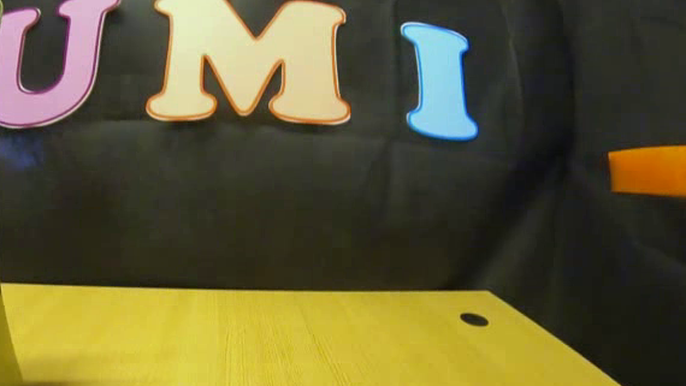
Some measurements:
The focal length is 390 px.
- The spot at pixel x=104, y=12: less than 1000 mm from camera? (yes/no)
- yes
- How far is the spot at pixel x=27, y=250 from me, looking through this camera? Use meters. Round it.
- 0.54 m
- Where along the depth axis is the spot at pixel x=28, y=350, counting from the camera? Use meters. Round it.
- 0.32 m
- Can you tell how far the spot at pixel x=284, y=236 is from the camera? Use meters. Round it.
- 0.69 m
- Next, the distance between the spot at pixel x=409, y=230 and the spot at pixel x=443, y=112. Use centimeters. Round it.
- 28 cm
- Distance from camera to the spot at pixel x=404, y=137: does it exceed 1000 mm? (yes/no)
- no
